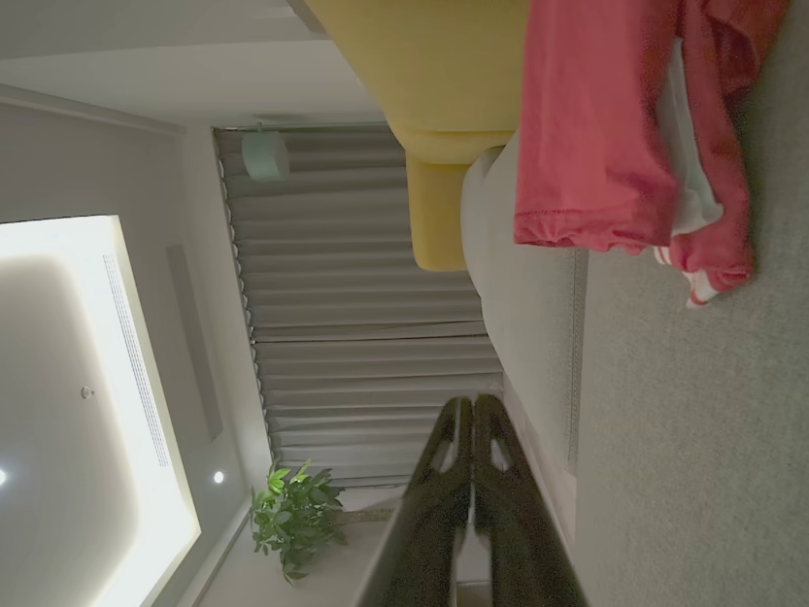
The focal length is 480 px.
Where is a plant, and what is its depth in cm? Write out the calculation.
Position in the image: (297, 507)
Endpoints: (293, 476), (302, 577)
Size in pixels = √((302 - 293)² + (577 - 476)²) = 101 px
Actual size ≈ 71.1 cm
Distance from the camera = focal length × actual size / size in pixels = 480 × 71.1 / 101 = 337.9 cm
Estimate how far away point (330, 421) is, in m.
4.07
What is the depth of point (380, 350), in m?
3.87
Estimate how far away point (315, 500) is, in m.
3.50
